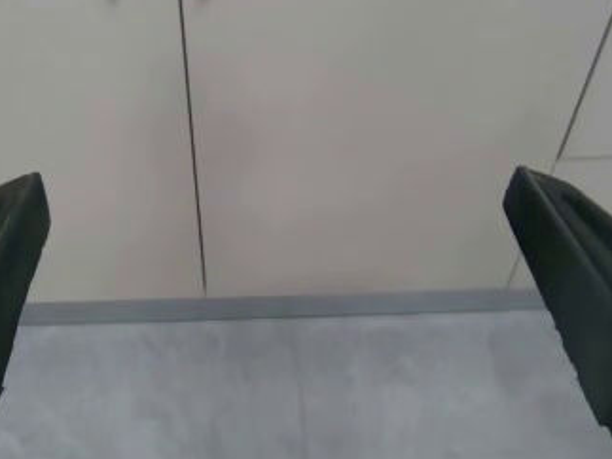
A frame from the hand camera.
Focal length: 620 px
Q1. point (448,230) further than 100 centimetres from cam
(yes/no)
A1. no

Q2. How far away from the viewer does point (459,370) sit, in centimeters? Tell me briefly.
A2. The distance from the camera to point (459,370) is 92.5 centimetres.

Q3. which of point (67,412) and point (372,95) does the camera see from farther away
Tell me briefly.
A3. Between point (67,412) and point (372,95), the one lying at greater depth is point (67,412).

